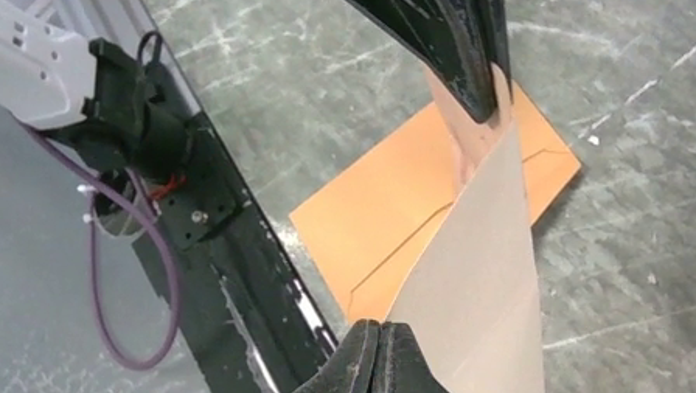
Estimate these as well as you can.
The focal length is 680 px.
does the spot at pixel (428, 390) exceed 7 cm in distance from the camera Yes.
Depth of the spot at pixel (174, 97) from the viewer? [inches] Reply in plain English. The depth of the spot at pixel (174, 97) is 27.1 in.
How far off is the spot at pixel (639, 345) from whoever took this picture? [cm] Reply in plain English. The distance from the camera to the spot at pixel (639, 345) is 44.4 cm.
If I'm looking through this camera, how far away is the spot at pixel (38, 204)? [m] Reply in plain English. The distance from the camera to the spot at pixel (38, 204) is 0.731 m.
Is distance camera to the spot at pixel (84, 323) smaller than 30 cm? No.
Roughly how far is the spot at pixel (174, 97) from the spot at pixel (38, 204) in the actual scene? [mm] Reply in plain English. The distance from the spot at pixel (174, 97) to the spot at pixel (38, 204) is 190 mm.
